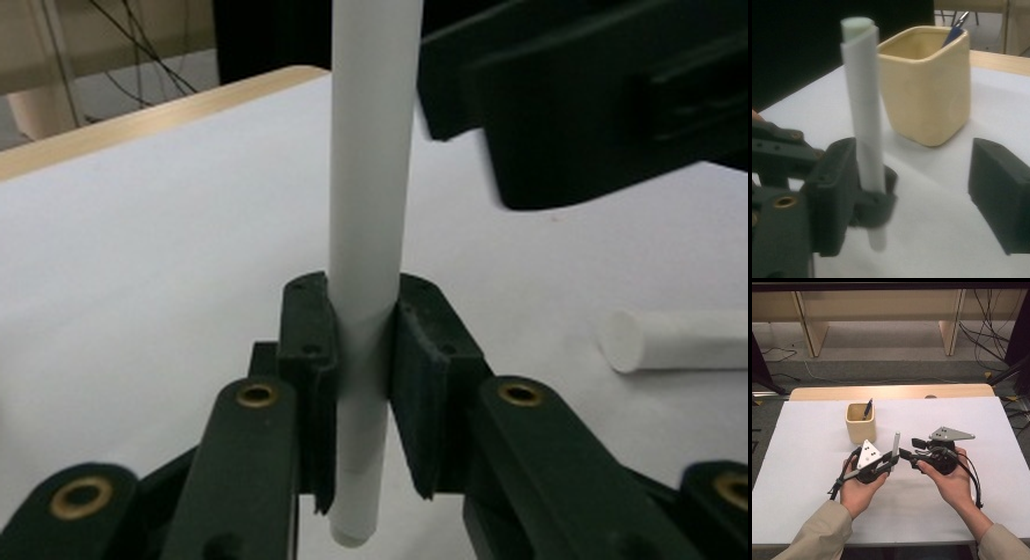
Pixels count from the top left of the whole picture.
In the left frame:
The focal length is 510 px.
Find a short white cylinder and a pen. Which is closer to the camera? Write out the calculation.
Short white cylinder: at (708, 339), depth ≈ 20.7 cm
Pen: at (370, 176), depth ≈ 8.2 cm
Depths: 8.2 < 20.7
Closer: pen
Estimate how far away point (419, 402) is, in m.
0.080
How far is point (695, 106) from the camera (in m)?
0.066
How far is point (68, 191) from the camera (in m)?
0.330
